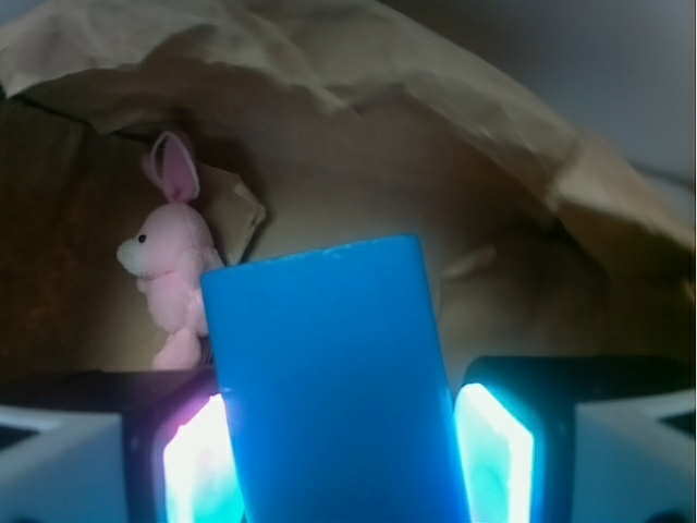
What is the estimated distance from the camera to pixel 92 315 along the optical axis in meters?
0.201

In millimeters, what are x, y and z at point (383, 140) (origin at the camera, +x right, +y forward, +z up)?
(25, 167, 59)

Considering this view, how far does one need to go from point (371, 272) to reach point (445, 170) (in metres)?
0.132

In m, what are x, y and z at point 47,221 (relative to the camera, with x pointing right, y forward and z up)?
(-0.152, 0.182, 0.024)

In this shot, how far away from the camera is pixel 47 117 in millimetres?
153

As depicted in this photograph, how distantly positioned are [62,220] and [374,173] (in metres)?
0.172

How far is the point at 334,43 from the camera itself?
0.089 meters

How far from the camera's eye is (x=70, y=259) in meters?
0.199

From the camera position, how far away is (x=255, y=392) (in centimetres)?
6.5

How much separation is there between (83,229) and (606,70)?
12.17 inches

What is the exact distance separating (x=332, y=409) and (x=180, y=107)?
0.157 m

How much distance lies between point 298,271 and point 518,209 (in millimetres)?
158

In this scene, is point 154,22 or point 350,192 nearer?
point 154,22

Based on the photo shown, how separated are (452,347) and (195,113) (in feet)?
0.579

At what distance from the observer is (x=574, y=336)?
0.568 ft

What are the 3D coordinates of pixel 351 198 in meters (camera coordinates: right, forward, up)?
(0.011, 0.193, 0.036)

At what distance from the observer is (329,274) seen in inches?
2.50

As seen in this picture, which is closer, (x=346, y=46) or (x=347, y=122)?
(x=346, y=46)

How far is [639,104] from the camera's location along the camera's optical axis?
0.181 meters

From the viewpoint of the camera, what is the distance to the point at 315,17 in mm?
87

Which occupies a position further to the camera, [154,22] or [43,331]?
[43,331]
